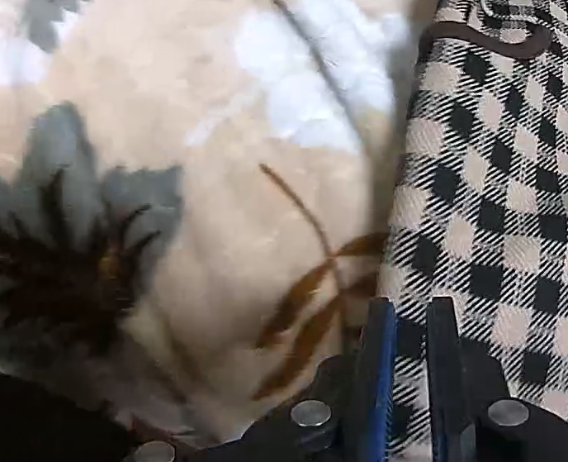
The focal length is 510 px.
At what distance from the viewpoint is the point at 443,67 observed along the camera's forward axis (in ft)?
0.638

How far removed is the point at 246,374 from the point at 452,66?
0.150m

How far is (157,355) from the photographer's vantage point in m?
0.190

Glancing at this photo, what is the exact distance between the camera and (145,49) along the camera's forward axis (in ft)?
0.700

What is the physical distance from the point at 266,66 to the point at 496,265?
13.0 cm

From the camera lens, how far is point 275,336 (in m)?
0.191

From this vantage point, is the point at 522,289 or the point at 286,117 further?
the point at 286,117

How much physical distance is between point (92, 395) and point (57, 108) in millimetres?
116

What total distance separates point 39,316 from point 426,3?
0.250 metres

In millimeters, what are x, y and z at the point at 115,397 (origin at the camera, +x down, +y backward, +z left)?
(68, -194, 72)

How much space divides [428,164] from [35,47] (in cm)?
18.2

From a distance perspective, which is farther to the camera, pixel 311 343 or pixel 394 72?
pixel 394 72

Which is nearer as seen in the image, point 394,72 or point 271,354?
point 271,354

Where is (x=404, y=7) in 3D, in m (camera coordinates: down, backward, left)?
(-0.122, -0.251, -0.062)

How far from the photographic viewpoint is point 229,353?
0.191 metres

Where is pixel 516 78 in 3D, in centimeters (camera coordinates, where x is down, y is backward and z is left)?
(-7.0, -20.7, -10.5)

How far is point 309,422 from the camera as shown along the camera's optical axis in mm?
79

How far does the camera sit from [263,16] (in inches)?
9.03

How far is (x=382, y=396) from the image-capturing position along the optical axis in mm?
86

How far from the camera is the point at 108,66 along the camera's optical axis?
0.207 metres

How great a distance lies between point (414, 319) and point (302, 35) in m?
0.143
